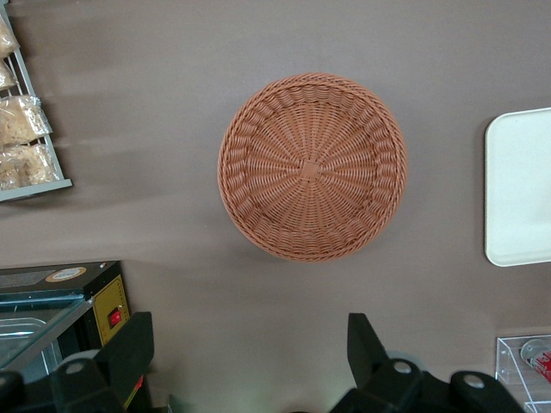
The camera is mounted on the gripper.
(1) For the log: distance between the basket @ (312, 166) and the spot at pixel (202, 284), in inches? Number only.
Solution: 11.8
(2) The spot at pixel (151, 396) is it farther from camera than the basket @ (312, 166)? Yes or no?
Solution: Yes
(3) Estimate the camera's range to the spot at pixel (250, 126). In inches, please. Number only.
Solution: 20.9
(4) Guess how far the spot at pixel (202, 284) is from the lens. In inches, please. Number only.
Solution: 24.8
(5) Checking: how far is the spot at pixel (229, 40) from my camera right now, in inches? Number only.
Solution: 20.9
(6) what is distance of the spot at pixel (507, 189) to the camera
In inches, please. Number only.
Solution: 22.4
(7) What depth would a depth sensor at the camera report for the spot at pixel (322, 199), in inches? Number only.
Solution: 22.6
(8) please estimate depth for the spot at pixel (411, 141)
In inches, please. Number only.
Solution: 22.0
